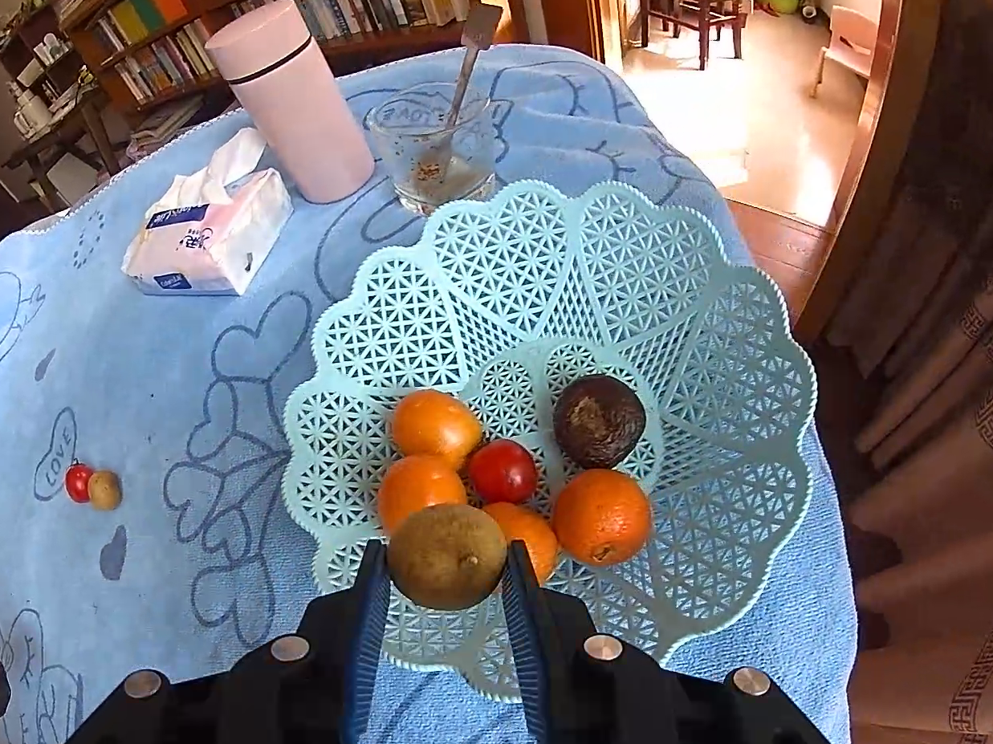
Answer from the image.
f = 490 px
**Question:** how far is the tan fruit at (x=449, y=550) from the small orange fruit at (x=600, y=521) in real life
**Answer:** 8.1 centimeters

**Question:** I'm curious how wide the dark passion fruit at (x=600, y=419) is.
**Answer:** 3.7 centimeters

**Question:** Ignore everything else; how wide is the tan fruit at (x=449, y=550)?
**Answer:** 2.7 centimeters

**Question:** Calculate the distance from the cherry tomato at (x=502, y=469) to the dark passion fruit at (x=600, y=419).
**Answer:** 4.4 centimeters

**Question:** Find the distance between the small orange fruit at (x=600, y=521) and the camera.
**Answer:** 16.6 centimeters

